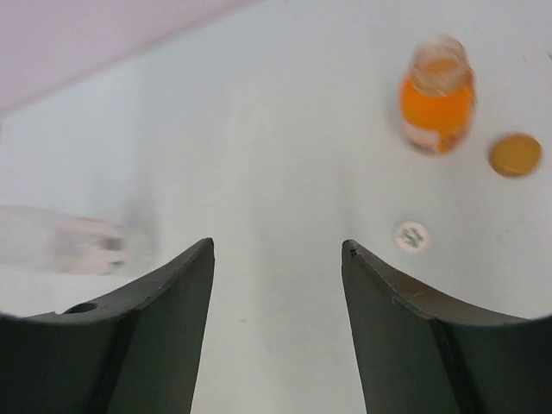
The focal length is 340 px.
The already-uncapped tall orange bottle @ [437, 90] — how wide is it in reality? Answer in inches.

2.2

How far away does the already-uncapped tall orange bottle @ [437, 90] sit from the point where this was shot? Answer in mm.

258

